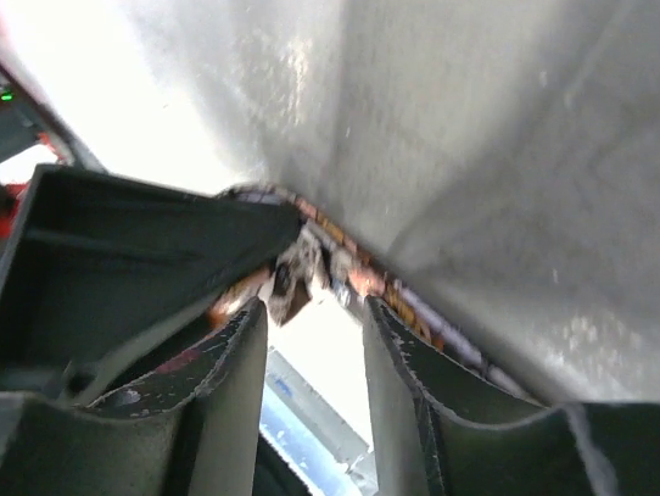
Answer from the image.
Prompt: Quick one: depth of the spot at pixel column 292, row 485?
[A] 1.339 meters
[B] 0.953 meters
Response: B

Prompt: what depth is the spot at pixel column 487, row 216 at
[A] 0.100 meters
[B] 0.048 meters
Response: A

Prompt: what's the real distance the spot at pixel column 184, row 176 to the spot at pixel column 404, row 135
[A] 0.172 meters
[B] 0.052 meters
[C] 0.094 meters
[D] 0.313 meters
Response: A

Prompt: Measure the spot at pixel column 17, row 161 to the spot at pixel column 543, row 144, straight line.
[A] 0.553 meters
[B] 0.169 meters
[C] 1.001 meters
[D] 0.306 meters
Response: A

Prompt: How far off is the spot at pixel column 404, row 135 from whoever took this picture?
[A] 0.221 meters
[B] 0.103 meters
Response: B

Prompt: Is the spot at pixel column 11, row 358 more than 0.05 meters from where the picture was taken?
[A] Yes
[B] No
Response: A

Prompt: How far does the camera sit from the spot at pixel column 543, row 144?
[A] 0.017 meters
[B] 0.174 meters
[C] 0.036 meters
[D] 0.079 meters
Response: D

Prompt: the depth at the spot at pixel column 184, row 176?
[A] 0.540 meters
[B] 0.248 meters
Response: B

